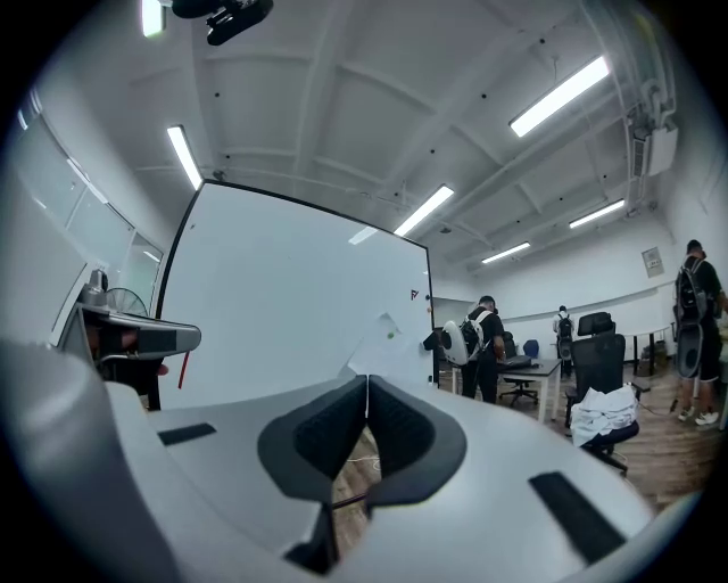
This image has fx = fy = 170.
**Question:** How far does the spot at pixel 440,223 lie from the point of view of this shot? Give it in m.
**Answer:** Around 3.461 meters.

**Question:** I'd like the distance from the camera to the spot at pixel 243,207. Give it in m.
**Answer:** Around 0.548 meters.

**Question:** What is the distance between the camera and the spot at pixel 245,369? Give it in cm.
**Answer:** Around 46.8 centimeters.

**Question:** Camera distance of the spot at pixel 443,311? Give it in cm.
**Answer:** Around 473.5 centimeters.

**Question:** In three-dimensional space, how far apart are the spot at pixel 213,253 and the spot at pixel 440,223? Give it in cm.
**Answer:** Around 392.8 centimeters.

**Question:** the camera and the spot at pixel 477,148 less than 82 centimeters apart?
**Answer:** No.

